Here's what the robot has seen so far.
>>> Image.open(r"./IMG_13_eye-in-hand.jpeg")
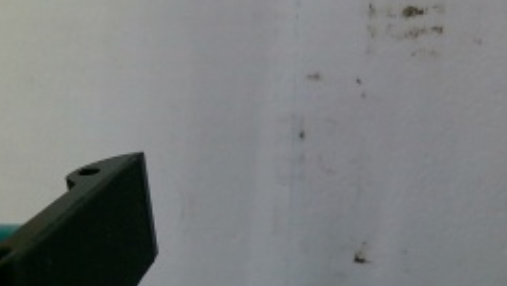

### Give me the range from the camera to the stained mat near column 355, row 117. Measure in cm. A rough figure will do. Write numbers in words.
twenty-four centimetres

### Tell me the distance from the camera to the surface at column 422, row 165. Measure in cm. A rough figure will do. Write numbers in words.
twenty-three centimetres

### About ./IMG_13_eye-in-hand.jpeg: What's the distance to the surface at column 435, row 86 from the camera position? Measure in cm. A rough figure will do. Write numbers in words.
twenty-three centimetres

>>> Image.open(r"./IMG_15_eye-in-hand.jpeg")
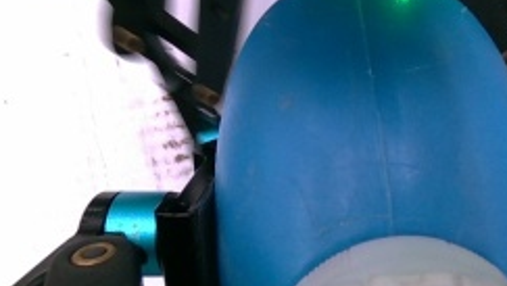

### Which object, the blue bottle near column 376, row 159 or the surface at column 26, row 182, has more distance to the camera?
the surface at column 26, row 182

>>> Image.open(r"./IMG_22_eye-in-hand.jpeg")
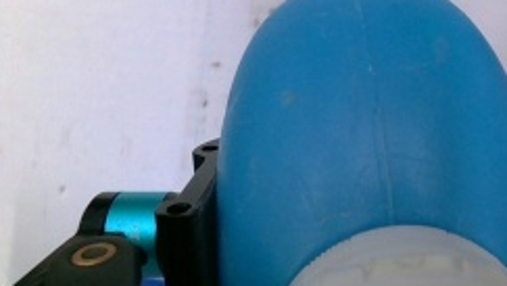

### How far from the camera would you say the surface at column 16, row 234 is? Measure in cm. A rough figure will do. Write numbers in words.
forty-three centimetres

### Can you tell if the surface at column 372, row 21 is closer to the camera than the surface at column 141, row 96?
yep

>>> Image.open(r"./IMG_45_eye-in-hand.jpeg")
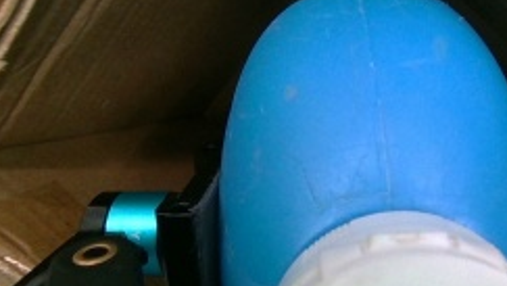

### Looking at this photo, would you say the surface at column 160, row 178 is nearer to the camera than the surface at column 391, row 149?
nope

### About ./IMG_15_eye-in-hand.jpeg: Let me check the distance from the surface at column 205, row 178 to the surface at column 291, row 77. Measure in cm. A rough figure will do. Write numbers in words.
three centimetres

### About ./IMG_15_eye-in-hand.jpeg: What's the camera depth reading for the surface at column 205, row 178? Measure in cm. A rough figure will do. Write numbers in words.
ten centimetres

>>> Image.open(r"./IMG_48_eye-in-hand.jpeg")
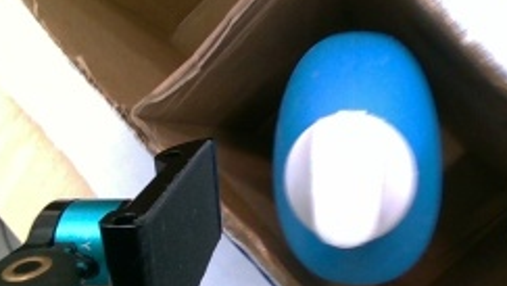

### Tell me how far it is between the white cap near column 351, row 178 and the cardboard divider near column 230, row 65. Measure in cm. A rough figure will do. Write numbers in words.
nine centimetres

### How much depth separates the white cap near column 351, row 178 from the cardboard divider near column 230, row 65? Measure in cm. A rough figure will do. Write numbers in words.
eight centimetres

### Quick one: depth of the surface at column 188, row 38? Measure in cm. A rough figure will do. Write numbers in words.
thirty-three centimetres

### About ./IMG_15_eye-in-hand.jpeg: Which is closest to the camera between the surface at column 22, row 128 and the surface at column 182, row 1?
the surface at column 182, row 1

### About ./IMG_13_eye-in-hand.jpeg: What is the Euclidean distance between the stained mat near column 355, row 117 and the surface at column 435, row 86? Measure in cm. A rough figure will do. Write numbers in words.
four centimetres

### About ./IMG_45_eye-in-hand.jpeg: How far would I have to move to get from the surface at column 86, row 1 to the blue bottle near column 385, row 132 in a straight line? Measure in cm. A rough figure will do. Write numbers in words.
six centimetres

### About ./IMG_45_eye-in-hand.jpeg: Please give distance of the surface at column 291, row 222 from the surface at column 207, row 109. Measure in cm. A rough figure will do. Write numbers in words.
fifteen centimetres

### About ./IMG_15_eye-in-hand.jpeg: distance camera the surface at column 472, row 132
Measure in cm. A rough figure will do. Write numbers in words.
seven centimetres

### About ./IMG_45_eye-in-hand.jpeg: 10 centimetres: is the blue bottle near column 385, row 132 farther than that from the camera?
nope

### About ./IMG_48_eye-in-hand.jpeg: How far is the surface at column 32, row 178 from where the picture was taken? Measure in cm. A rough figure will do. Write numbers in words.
thirty-nine centimetres

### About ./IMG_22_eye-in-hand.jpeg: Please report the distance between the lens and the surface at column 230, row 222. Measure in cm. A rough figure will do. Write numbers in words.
eight centimetres

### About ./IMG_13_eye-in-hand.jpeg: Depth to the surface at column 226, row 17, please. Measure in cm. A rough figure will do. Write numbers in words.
twenty-five centimetres

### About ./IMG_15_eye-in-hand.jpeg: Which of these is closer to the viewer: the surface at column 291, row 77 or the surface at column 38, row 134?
the surface at column 291, row 77

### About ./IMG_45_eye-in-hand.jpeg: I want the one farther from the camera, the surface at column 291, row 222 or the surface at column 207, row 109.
the surface at column 207, row 109

